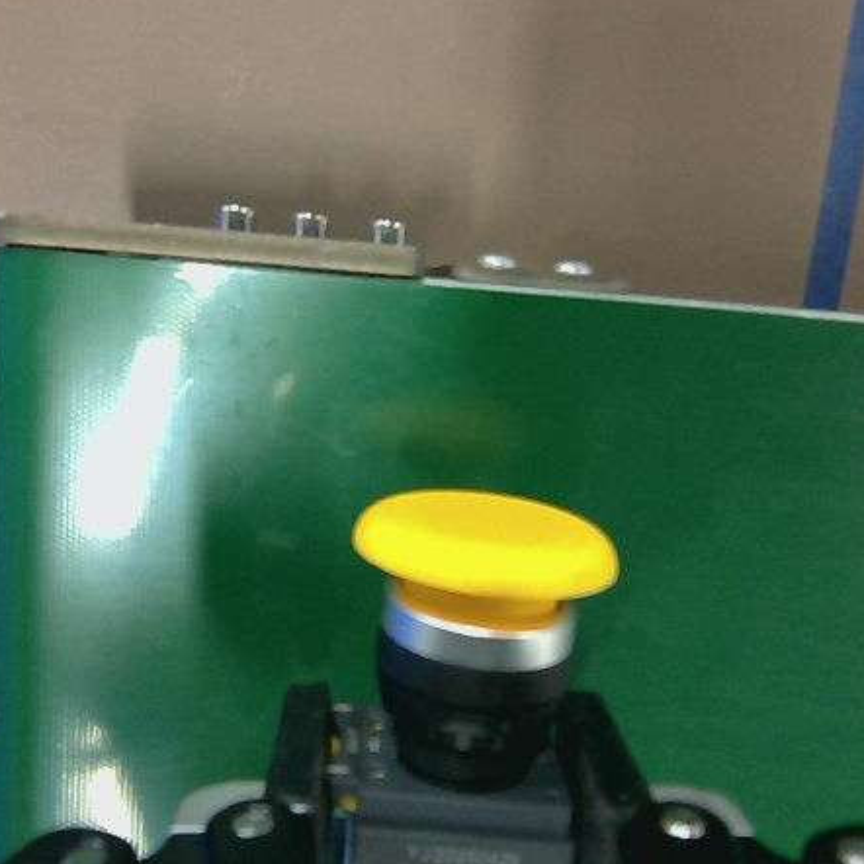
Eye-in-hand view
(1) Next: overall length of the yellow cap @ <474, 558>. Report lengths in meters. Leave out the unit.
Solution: 0.040
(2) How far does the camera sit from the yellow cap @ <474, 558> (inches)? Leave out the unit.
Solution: 5.2
